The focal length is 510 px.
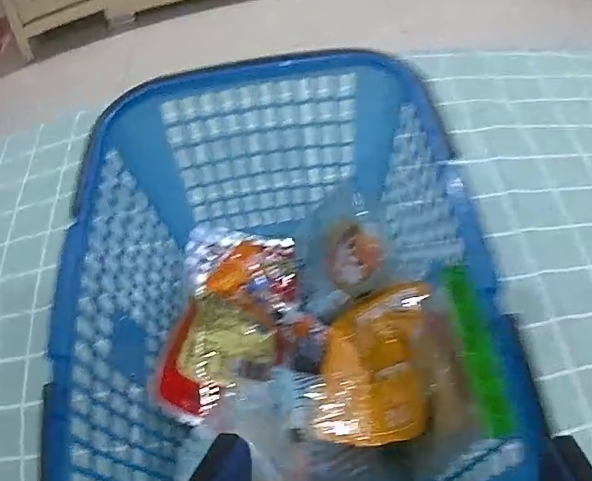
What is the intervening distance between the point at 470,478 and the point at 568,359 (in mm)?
151

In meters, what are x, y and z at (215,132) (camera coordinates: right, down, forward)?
(-0.050, -0.066, 0.299)

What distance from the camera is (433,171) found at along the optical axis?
0.735 feet

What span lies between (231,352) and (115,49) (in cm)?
138.1

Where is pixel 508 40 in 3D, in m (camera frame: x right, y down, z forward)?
(0.572, -0.589, 1.262)

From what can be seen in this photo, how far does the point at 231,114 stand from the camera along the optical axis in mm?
292

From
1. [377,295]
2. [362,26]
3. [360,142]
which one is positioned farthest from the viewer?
[362,26]

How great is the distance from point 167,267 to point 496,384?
22.0 cm

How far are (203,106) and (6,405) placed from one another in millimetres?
246

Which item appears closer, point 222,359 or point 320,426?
point 320,426

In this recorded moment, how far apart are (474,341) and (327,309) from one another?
0.12 m

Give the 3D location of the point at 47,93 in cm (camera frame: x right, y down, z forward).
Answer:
(-75.1, -44.9, 132.5)

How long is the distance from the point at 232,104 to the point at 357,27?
3.855 feet

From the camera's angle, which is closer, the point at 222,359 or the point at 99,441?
the point at 99,441

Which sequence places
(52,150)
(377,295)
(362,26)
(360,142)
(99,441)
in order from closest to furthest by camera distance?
1. (99,441)
2. (377,295)
3. (360,142)
4. (52,150)
5. (362,26)

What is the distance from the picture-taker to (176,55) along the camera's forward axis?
132.3 centimetres

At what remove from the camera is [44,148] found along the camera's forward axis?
45.9 centimetres

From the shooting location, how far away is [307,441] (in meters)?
0.21

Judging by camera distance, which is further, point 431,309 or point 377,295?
point 377,295

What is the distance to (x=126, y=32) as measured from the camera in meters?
1.45

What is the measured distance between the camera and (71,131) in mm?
467

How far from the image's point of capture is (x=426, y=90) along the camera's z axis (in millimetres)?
251

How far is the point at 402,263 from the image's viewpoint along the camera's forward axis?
0.27m
